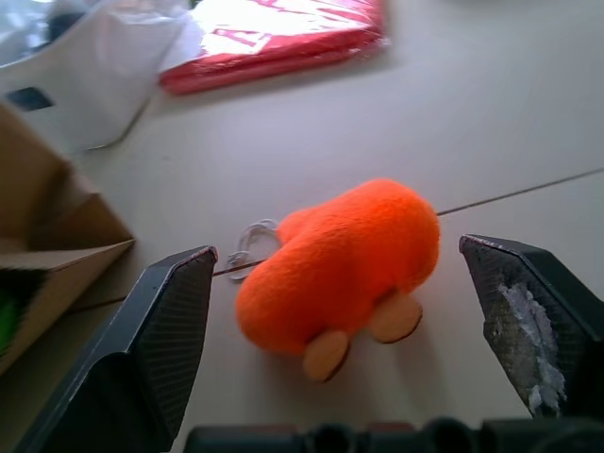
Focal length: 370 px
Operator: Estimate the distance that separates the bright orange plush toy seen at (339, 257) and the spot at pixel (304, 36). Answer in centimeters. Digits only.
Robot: 26.5
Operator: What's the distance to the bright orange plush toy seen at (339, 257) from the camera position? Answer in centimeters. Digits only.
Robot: 14.8
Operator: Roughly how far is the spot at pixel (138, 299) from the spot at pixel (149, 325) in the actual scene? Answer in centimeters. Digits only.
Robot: 0.7
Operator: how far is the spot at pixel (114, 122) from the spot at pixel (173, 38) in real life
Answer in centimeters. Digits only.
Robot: 12.8
